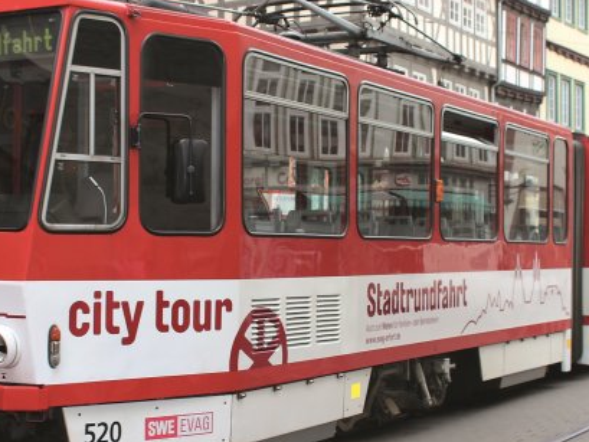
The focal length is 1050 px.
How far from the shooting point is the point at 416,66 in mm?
27938

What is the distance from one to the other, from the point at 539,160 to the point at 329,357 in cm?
518

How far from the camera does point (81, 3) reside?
19.1 feet

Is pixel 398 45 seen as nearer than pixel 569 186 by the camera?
Yes

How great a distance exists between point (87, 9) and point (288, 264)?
7.16ft

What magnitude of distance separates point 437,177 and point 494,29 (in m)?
25.4

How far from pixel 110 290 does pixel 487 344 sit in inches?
204

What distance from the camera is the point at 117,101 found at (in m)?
5.93

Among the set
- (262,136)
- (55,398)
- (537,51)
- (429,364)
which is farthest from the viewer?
(537,51)

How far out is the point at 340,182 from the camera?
7.60 metres

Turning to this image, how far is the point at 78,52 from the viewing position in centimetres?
581

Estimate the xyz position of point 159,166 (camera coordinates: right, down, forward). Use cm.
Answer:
(-79, -32, 610)

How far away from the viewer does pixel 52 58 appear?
5.76 meters

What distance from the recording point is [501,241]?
10.5 metres

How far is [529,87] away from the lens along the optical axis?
36006 mm

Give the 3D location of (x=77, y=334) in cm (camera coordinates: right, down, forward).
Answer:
(-119, 62, 570)

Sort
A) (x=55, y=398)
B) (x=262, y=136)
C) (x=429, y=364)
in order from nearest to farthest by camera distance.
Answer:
1. (x=55, y=398)
2. (x=262, y=136)
3. (x=429, y=364)

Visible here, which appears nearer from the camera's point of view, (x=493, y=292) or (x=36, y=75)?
(x=36, y=75)

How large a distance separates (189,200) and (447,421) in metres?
5.05

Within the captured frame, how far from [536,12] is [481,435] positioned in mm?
30046

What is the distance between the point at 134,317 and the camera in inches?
235

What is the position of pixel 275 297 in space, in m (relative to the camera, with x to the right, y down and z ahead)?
(-0.12, 0.50, 6.87)

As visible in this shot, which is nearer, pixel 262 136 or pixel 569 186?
pixel 262 136
